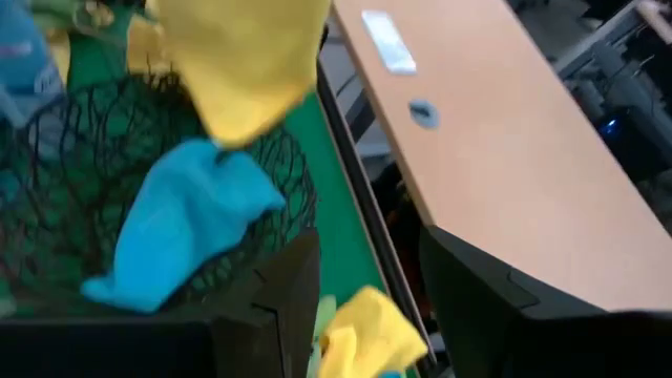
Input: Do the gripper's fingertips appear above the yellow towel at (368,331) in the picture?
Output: yes
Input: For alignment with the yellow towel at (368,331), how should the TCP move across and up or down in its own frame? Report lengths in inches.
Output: 1.1 inches to the right, 9.7 inches down
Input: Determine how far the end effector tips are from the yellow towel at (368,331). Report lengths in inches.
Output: ~13.2 inches
